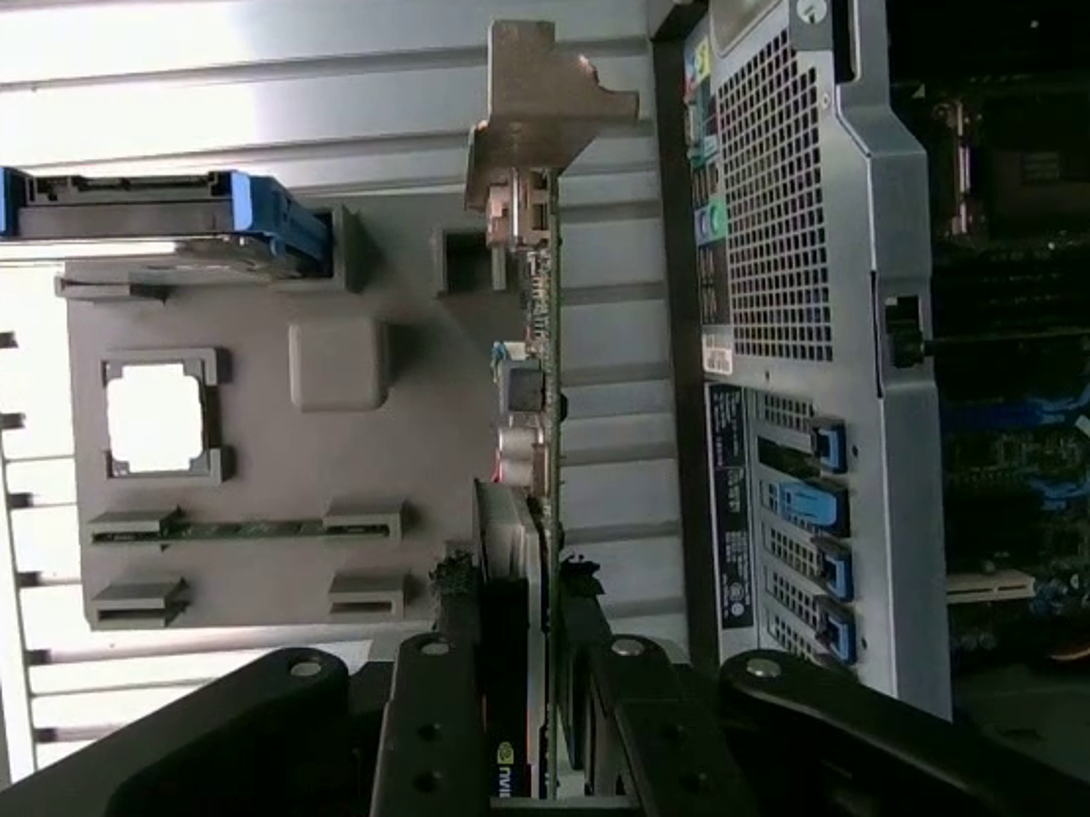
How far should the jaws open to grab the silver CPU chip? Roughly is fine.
A grasp on the silver CPU chip requires a jaw opening of about 47 mm.

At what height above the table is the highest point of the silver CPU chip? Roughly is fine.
Measured up from the table, the highest point of the silver CPU chip is at 21 mm.

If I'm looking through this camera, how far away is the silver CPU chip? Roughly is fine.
The depth at the silver CPU chip is 357 mm.

